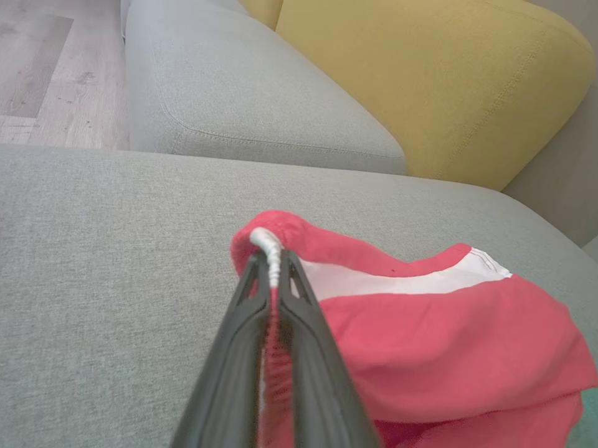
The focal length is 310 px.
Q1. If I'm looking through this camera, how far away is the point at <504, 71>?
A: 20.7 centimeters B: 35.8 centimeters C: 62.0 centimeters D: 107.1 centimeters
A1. C

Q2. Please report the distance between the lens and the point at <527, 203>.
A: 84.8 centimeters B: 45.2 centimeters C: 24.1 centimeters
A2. A

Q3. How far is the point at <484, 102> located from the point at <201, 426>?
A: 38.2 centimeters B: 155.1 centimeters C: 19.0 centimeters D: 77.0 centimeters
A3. D

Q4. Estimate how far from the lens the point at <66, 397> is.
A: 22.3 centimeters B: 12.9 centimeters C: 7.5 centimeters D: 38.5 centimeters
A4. B

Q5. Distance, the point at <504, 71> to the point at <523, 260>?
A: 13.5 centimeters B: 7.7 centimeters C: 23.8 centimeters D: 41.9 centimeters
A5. D

